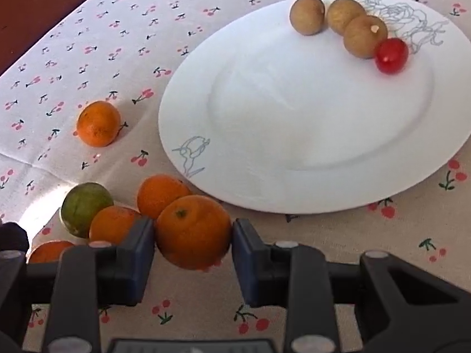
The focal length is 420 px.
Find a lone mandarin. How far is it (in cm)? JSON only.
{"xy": [99, 124], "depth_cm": 27.7}
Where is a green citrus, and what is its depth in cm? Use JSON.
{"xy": [86, 208], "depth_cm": 21.8}
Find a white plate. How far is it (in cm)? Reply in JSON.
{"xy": [308, 145], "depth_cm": 21.7}
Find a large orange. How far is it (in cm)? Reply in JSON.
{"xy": [192, 229], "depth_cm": 13.1}
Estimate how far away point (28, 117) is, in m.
0.357
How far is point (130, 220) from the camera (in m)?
0.201
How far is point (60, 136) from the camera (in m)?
0.317
